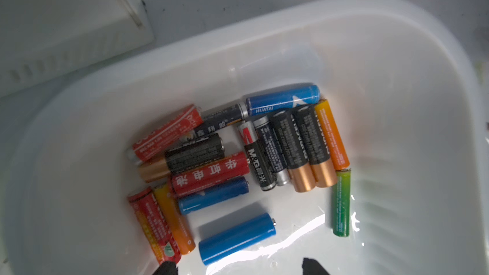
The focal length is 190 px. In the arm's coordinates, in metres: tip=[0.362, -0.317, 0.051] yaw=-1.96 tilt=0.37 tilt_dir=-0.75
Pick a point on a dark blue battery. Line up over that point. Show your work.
Dark blue battery: pixel (232, 188)
Going straight down, the gripper lands at: (234, 233)
Offset right in the image ≈ -0.001 m
Offset up in the image ≈ 0.027 m
Image right, in the arm's axes = (cos(yaw), sin(yaw)) = (cos(-1.96), sin(-1.96)) = (-0.379, -0.925)
Image up, in the arm's axes = (-sin(yaw), cos(yaw)) = (0.925, -0.379)
Move = offset right × image right + offset up × image up = -0.001 × (-0.379, -0.925) + 0.027 × (0.925, -0.379) = (0.025, -0.009) m
New position = tip + move = (0.362, -0.317) + (0.025, -0.009) = (0.387, -0.326) m
Distance to move = √(0.025² + (-0.009)²) = 0.027 m
Already lined up (within 0.02 m)? 0.027 ≥ 0.02, so no
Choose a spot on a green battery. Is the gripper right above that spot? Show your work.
Green battery: pixel (341, 188)
Going straight down, the gripper lands at: (234, 233)
Offset right in the image ≈ 0.069 m
Offset up in the image ≈ 0.023 m
Image right, in the arm's axes = (cos(yaw), sin(yaw)) = (cos(-1.96), sin(-1.96)) = (-0.379, -0.925)
Image up, in the arm's axes = (-sin(yaw), cos(yaw)) = (0.925, -0.379)
Move = offset right × image right + offset up × image up = 0.069 × (-0.379, -0.925) + 0.023 × (0.925, -0.379) = (-0.005, -0.073) m
New position = tip + move = (0.362, -0.317) + (-0.005, -0.073) = (0.357, -0.390) m
Distance to move = √((-0.005)² + (-0.073)²) = 0.073 m
Lined up (within 0.02 m)? 0.073 ≥ 0.02, so no
